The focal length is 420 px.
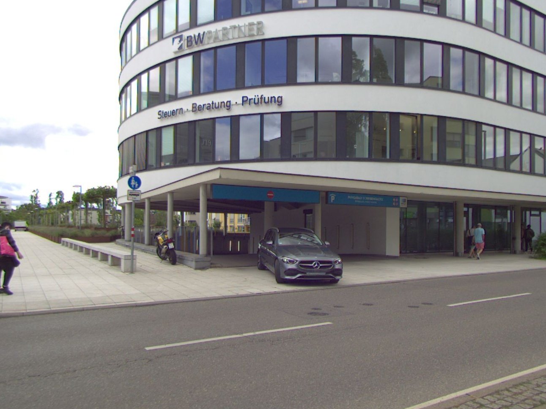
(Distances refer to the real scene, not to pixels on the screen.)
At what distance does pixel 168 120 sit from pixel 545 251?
68.9 ft

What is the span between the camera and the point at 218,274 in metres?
11.4

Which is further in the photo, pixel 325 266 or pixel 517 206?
pixel 517 206

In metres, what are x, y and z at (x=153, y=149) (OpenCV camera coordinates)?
(-7.38, -3.28, 25.42)

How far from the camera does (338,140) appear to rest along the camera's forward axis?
2091 cm

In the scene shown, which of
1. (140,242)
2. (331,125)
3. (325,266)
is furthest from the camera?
(331,125)

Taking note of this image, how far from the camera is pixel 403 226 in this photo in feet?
82.4

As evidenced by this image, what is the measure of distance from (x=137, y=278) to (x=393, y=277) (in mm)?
7193

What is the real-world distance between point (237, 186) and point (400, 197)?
8.67 meters

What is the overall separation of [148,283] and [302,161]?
12.7 meters

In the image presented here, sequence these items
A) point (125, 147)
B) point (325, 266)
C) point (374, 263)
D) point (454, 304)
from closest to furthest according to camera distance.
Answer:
point (454, 304), point (325, 266), point (374, 263), point (125, 147)

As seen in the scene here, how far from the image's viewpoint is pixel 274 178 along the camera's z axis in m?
14.5

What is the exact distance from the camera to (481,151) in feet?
84.1

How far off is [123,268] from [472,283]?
9.53 m

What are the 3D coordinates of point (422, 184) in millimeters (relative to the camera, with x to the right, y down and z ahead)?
(6288, -800, 17912)

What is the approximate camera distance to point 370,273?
12.9 meters

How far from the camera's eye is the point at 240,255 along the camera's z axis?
16684 mm

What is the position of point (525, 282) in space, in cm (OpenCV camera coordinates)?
(673, 200, 1141)

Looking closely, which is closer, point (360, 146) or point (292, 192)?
point (292, 192)

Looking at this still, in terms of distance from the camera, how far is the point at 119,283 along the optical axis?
937 cm

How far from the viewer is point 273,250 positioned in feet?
39.7

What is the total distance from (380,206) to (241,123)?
27.8 ft

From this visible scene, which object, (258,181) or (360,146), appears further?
(360,146)
